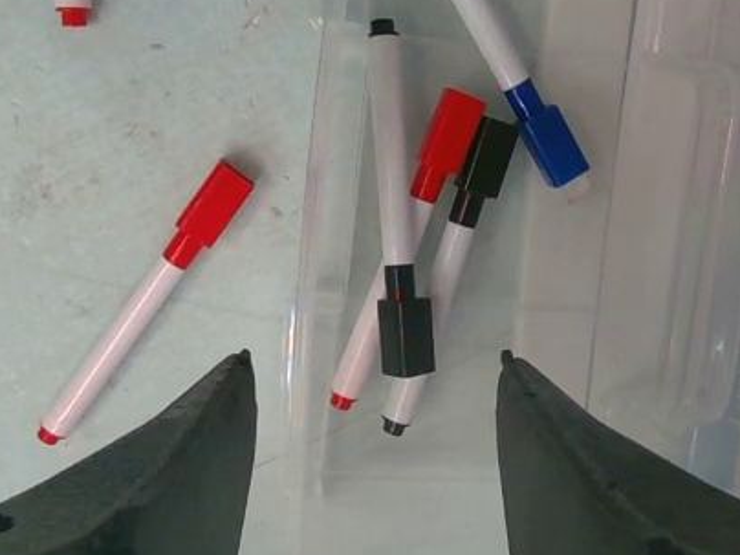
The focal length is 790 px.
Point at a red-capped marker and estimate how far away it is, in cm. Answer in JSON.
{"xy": [224, 193], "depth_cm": 23.6}
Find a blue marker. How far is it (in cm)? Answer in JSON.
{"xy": [541, 123], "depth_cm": 23.5}
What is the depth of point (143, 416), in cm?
25.9
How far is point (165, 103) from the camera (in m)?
0.24
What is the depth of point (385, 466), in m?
0.28
